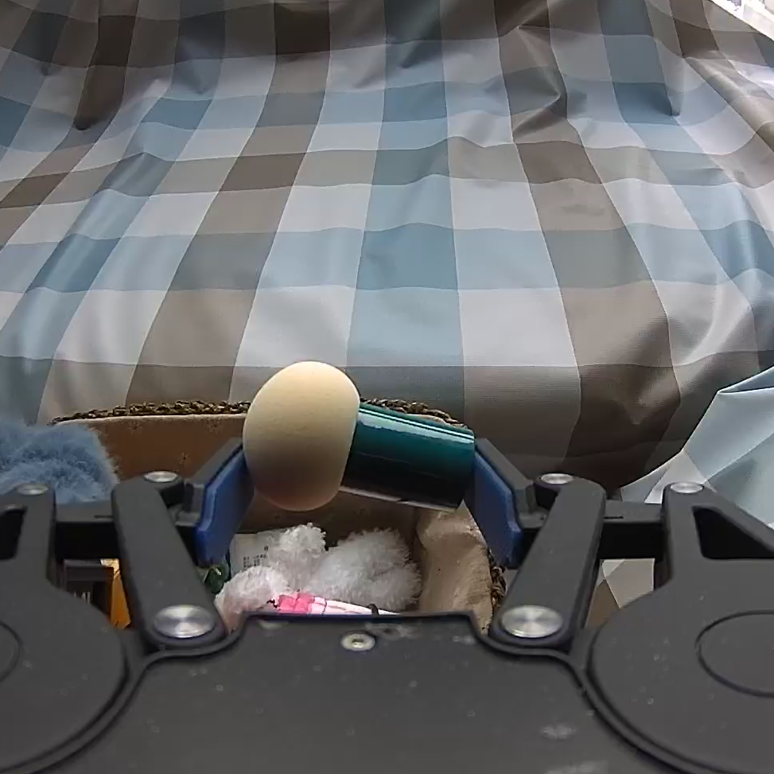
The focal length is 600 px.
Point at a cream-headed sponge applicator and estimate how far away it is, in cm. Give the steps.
Position in the image: (298, 427)
Edge pixels: (279, 507), (315, 362)
Size in the image = √((315 - 279)² + (507 - 362)²) = 149 px
Real size ≈ 3.6 cm
Distance from the camera = focal length × real size / size in the image = 600 × 3.6 / 149 = 14.5 cm
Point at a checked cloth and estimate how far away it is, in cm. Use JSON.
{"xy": [457, 154], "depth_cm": 47.3}
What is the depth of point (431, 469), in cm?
13.3
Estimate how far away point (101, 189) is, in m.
0.49
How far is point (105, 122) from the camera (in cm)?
62.5
